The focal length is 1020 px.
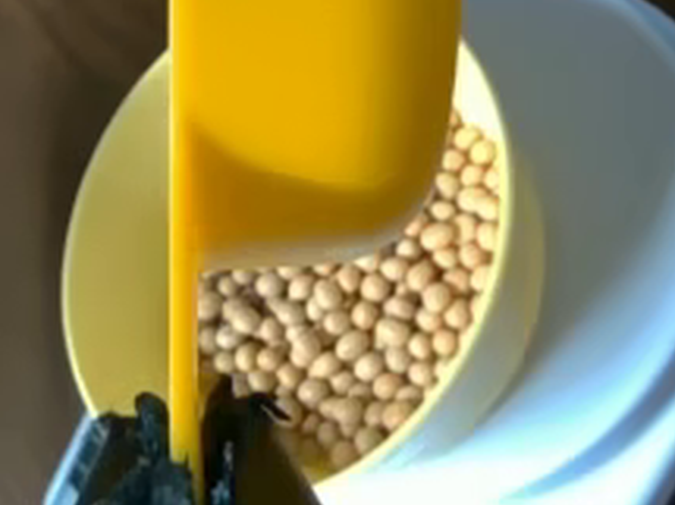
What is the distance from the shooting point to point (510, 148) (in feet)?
0.66

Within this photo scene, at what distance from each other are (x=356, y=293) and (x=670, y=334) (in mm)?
68

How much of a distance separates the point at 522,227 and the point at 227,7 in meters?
0.12

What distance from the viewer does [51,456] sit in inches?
14.04

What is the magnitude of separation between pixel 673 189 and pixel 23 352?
0.811 ft

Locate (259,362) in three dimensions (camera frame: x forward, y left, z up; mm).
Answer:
(255, 20, -27)

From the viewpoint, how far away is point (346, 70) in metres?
0.10

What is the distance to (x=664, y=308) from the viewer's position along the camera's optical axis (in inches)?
8.85

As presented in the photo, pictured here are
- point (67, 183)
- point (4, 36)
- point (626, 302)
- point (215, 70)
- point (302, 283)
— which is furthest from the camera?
point (4, 36)

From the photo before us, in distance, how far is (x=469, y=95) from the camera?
21.7 centimetres

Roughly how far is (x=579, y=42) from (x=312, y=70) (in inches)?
6.66

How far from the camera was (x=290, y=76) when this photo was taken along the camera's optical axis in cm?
9.4

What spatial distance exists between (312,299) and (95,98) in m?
0.19

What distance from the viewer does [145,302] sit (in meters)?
0.26

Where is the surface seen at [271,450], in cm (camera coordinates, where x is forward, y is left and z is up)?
(8.3, 0.6, -1.6)

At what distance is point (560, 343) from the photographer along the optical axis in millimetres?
232

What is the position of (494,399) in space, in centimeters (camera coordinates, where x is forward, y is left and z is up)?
(23.1, -3.2, -3.1)

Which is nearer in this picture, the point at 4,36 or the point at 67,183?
the point at 67,183

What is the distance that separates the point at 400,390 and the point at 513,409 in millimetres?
24

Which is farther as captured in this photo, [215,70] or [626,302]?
[626,302]

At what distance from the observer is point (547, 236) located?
23.9 cm

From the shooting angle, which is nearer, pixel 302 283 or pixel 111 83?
pixel 302 283

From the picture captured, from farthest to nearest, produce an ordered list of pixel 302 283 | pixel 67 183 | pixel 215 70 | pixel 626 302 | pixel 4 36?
pixel 4 36, pixel 67 183, pixel 302 283, pixel 626 302, pixel 215 70
